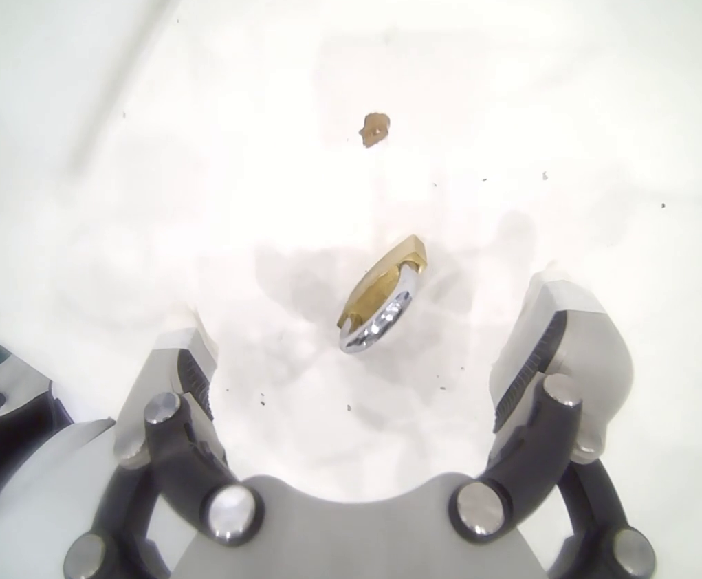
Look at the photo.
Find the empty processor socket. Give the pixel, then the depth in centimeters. can't see any empty processor socket
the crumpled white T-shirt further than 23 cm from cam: no crumpled white T-shirt in view
Where along the depth axis is the spot at column 122, row 227, counting from the camera, in centimeters? Just the number. 17.4
